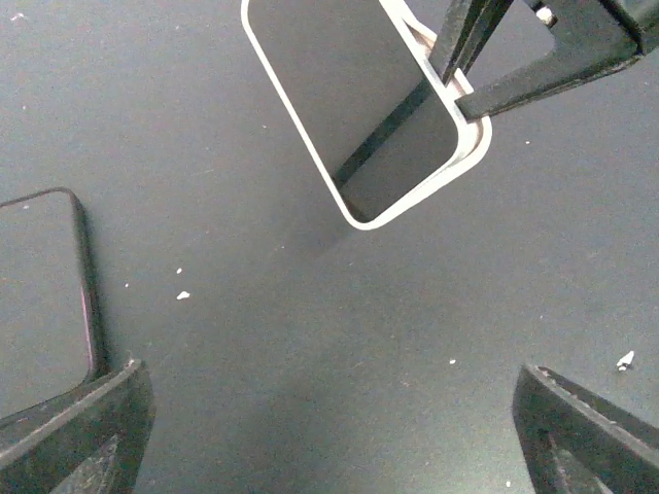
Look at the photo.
### Report the distance the phone at <48, 311> lies ahead of the fingertips along the gripper's heading.
[A] 0.26 m
[B] 0.17 m
[C] 0.41 m
[D] 0.11 m
[D] 0.11 m

### On which side, left or right, of the fingers is the phone at <48, 311>?
[A] right
[B] left
[B] left

